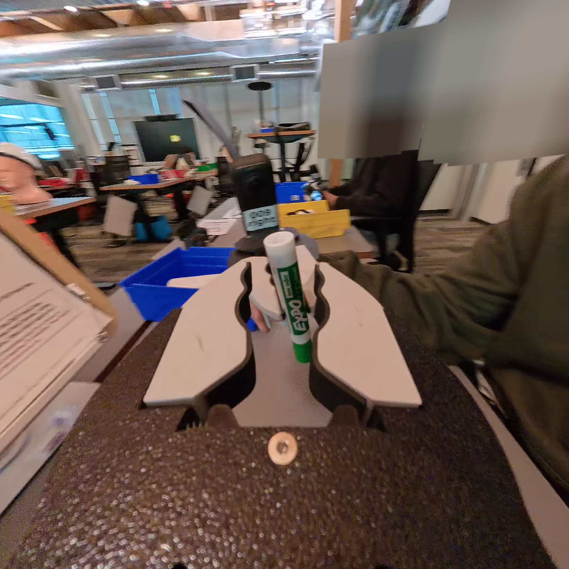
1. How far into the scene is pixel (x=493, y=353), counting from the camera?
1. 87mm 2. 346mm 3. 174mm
2.
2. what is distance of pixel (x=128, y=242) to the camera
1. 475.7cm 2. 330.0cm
2.
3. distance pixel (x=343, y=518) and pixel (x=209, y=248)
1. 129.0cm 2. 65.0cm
2.
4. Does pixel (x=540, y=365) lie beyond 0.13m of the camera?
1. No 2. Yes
2.
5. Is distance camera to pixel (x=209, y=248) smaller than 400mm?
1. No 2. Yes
1.
